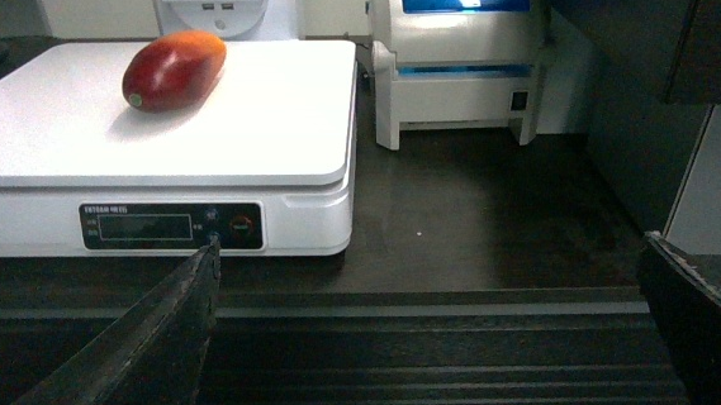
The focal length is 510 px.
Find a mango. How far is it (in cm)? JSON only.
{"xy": [172, 70], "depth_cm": 40.7}
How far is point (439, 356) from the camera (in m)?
0.41
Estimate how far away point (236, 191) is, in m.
0.36
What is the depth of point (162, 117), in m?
0.43
